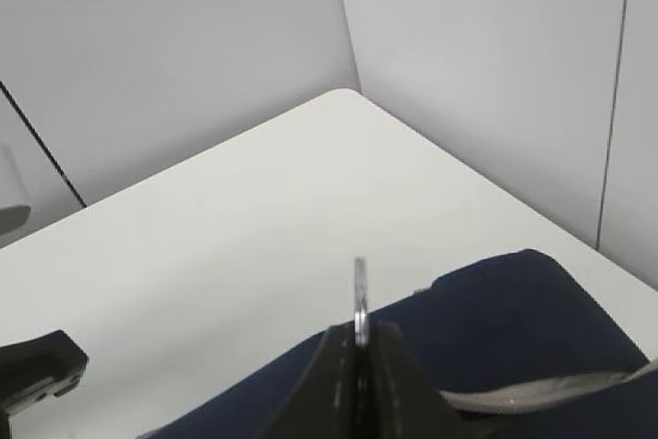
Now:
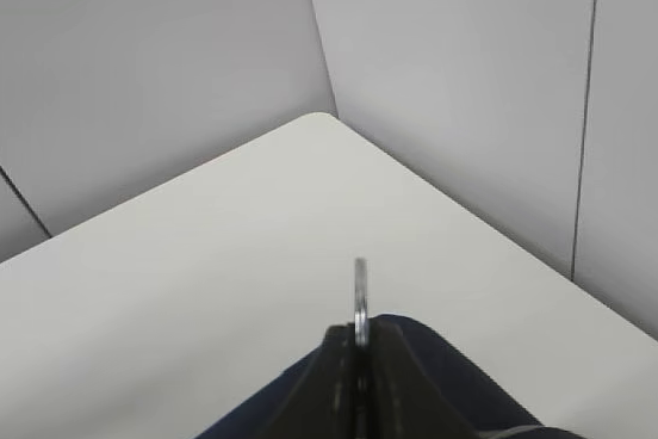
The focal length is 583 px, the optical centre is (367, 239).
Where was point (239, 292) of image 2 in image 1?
[275, 260]
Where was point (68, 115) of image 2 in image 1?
[105, 88]
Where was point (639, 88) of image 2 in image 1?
out of view
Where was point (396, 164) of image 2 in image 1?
[423, 139]
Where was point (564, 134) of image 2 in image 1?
[596, 108]
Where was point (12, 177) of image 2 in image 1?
[50, 148]
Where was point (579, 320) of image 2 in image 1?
[607, 287]
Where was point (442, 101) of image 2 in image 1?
[472, 78]
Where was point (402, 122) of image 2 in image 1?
[429, 98]
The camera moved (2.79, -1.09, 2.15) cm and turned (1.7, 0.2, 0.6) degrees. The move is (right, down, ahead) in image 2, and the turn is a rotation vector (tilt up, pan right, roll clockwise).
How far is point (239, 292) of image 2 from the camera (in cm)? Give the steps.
Match in image 1: (275, 260)
Lens distortion: small
Without the rotation = (275, 260) rotated by (-1.7, -0.2, -0.6) degrees = (273, 278)
Disparity in x = 273 - 239 = 34 px
Pixels from centre = 273 - 367 = -94 px
Depth = (focal length * move right - pixels from centre * move ahead) / disparity = (583 * 2.79 - (-94) * 2.15) / 34 = (1626.57 - (-202.1)) / 34 = 1828.67 / 34 = 53.8 cm
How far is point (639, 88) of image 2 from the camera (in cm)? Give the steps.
Match in image 1: out of view, so can't triangulate
Depth by eye ≈ 37.1 cm
